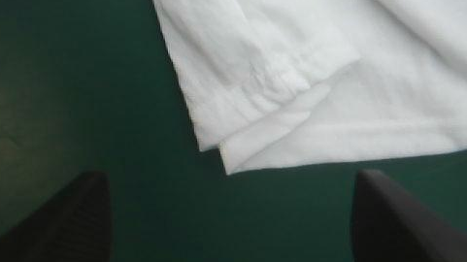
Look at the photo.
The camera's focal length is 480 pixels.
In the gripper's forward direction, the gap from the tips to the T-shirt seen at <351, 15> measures 0.115 meters.
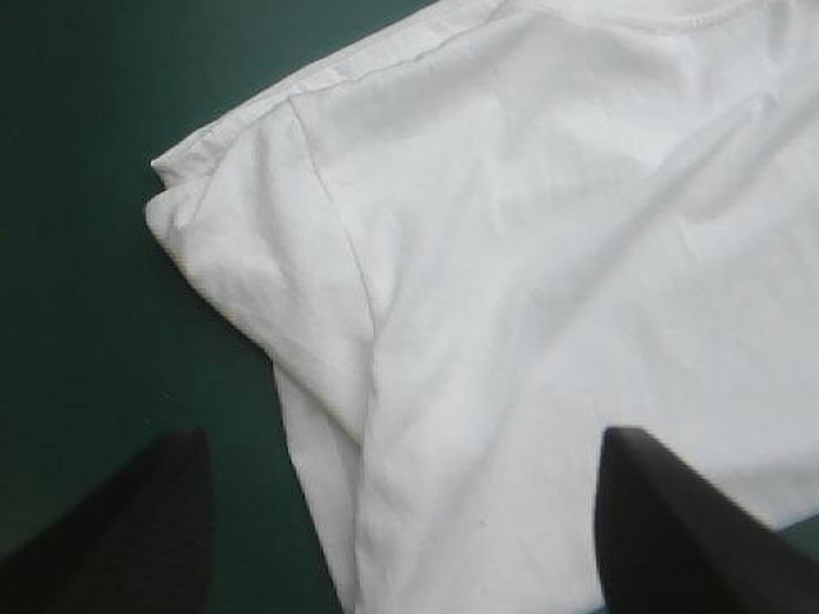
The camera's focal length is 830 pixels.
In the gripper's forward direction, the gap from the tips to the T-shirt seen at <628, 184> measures 0.289 meters.
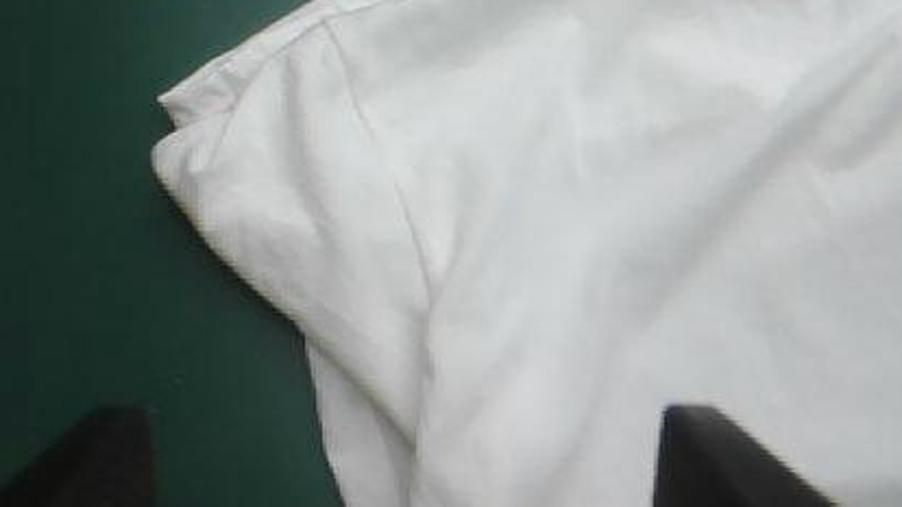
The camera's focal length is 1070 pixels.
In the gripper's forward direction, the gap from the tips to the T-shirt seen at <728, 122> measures 0.302 meters.
